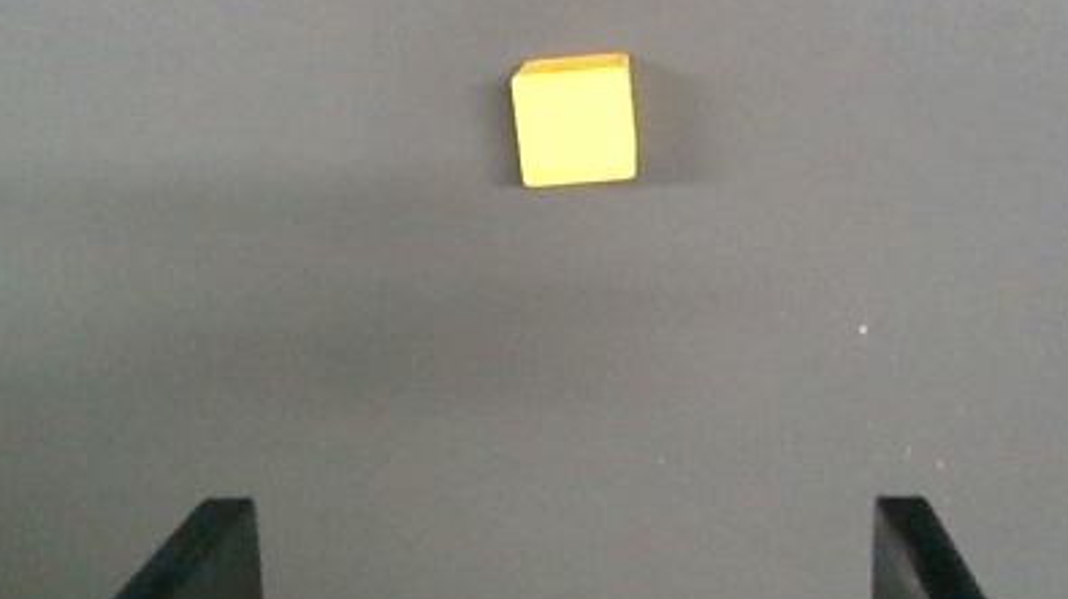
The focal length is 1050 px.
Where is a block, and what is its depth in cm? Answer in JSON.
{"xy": [573, 112], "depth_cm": 45.3}
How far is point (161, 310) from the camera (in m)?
0.533
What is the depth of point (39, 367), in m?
0.542
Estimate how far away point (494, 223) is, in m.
0.517
